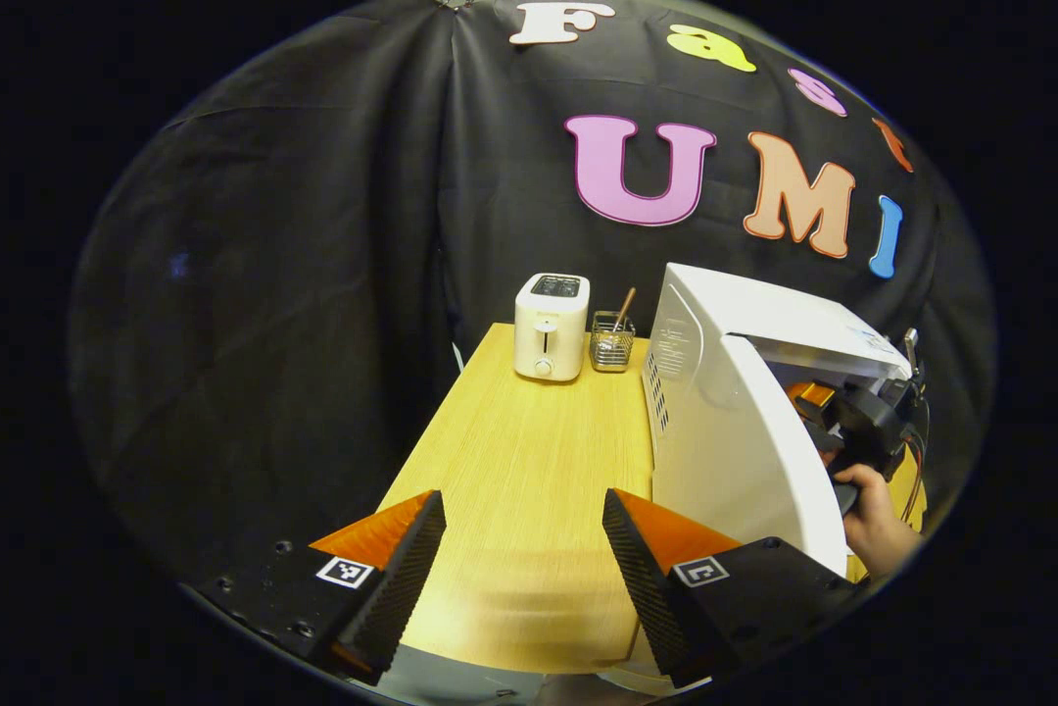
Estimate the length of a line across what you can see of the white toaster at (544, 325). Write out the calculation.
Actual size ≈ 11.8 cm
Opposite edges: (514, 322), (585, 330)
Size in pixels = √((585 − 514)² + (330 − 322)²) = 71 px
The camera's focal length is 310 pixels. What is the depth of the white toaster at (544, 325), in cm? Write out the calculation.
Distance from the camera = focal length × actual size / size in pixels = 310 × 11.8 / 71 = 51.5 cm
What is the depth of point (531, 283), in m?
0.561
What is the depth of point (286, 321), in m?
0.316
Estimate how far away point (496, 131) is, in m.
0.535
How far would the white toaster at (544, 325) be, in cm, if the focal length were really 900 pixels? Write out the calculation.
Distance from the camera = focal length × actual size / size in pixels = 900 × 11.8 / 71 = 149.6 cm
